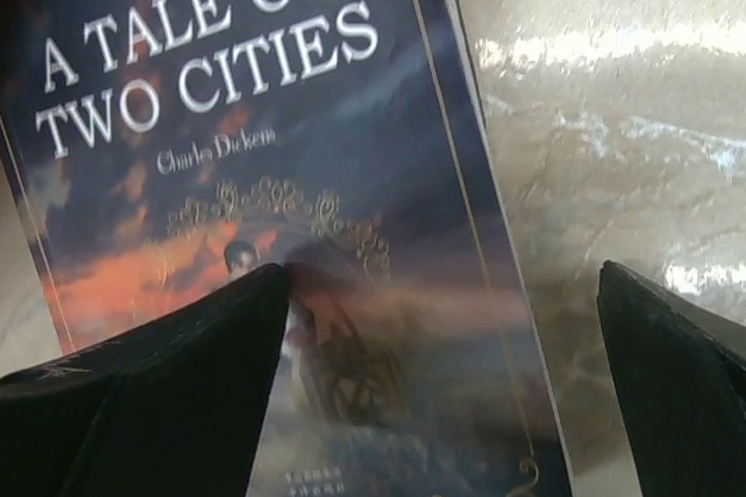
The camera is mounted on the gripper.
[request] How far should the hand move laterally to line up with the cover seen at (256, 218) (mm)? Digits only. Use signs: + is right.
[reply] -52
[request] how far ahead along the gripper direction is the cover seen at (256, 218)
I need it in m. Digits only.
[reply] 0.014
